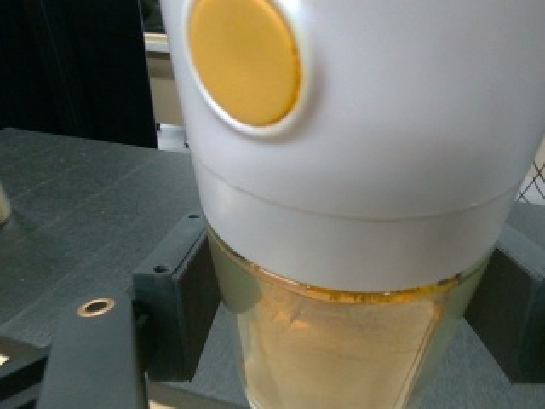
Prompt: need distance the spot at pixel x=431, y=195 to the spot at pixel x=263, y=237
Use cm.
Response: 2.7 cm

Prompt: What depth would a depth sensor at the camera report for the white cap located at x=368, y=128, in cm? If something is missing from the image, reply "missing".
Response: 4.6 cm

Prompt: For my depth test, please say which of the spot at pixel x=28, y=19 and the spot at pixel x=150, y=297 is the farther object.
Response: the spot at pixel x=28, y=19

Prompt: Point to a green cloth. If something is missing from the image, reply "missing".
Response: missing

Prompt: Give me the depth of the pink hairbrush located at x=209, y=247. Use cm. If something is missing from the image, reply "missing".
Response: missing

